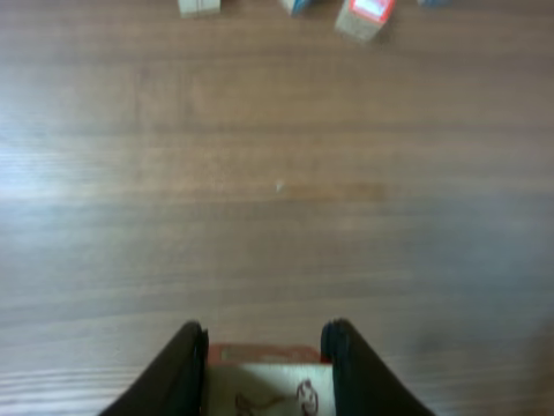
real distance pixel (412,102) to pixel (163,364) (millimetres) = 287
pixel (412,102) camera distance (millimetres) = 299
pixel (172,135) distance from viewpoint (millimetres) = 273
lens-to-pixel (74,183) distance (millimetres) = 262
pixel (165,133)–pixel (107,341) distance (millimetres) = 155
